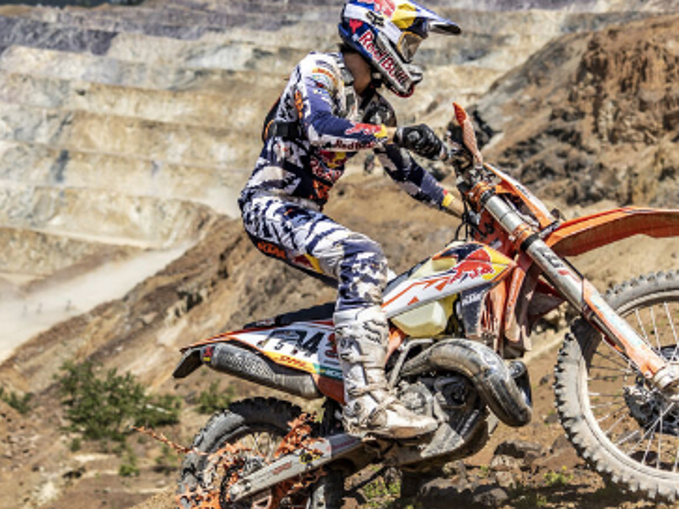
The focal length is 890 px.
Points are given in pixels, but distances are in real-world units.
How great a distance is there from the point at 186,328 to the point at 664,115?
15.3m

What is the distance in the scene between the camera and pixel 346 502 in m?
7.64

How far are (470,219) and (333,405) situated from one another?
1.59m

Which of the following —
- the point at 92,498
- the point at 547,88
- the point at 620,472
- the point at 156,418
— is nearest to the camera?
the point at 620,472

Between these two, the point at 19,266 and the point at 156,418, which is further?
the point at 19,266

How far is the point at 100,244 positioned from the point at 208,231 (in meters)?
6.74

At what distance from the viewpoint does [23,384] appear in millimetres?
30043

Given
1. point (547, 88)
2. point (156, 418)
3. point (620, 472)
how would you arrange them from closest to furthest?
point (620, 472)
point (156, 418)
point (547, 88)

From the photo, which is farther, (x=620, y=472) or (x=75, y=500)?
(x=75, y=500)

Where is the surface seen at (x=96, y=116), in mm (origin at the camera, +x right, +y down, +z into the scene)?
(-18809, -10627, 66842)

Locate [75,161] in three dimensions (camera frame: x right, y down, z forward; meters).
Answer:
(-18.94, -6.64, 62.04)

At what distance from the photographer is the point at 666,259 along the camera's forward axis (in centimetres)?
1721

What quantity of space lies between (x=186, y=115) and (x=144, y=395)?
51.3m

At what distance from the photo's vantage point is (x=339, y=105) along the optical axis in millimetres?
5913

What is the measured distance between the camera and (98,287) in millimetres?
47205

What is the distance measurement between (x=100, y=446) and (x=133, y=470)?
2.70 metres

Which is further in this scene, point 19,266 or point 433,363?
point 19,266

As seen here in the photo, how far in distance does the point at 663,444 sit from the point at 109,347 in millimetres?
25951

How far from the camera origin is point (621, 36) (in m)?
27.7

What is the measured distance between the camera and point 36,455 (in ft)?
70.3

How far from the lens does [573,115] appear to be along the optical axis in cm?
2750

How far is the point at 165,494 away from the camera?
11.0m

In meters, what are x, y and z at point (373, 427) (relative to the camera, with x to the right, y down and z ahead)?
(0.20, 1.07, 5.58)
